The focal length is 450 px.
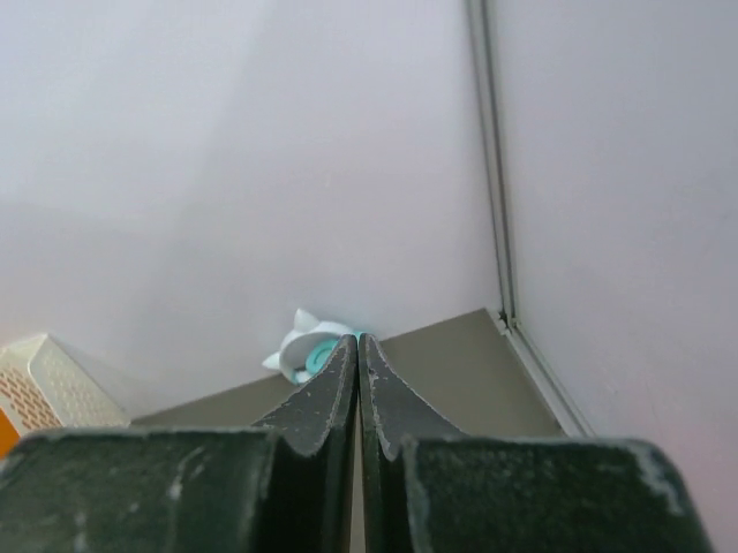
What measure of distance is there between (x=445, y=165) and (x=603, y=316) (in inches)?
13.84

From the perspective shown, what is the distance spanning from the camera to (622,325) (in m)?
0.541

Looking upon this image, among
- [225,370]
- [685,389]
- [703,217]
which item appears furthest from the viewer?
[225,370]

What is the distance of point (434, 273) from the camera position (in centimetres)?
89.7

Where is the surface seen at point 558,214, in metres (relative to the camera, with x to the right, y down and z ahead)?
(0.260, -0.090, 0.616)

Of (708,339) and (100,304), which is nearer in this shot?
(708,339)

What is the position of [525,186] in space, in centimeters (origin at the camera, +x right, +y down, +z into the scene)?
(24.4, -14.7, 70.2)

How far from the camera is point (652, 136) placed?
1.291 feet

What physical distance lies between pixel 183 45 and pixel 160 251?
1.094 feet

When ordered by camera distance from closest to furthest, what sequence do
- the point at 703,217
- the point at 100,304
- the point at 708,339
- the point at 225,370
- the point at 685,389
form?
the point at 703,217 → the point at 708,339 → the point at 685,389 → the point at 100,304 → the point at 225,370

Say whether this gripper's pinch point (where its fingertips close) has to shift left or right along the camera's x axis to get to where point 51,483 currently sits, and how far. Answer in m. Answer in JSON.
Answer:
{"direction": "left", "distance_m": 0.018}

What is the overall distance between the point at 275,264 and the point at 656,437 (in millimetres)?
630

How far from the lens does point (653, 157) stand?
15.73 inches

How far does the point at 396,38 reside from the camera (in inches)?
25.27

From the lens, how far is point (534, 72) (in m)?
0.560

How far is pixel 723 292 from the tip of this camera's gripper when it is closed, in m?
0.367

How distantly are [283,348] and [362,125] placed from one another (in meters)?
0.447

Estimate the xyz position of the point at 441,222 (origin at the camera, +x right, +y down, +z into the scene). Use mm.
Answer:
(133, -106, 832)

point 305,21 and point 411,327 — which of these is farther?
point 411,327

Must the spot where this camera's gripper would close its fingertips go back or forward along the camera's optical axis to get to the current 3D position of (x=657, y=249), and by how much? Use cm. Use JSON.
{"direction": "forward", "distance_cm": 28.2}

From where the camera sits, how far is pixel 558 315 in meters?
0.732

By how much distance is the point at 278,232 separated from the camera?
78.6cm

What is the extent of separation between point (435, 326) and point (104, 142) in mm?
685

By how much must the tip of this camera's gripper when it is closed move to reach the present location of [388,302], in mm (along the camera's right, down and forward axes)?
(43, 25, 771)

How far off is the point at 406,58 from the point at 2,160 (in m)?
0.603

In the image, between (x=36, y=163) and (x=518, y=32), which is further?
(x=36, y=163)

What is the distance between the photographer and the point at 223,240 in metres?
0.776
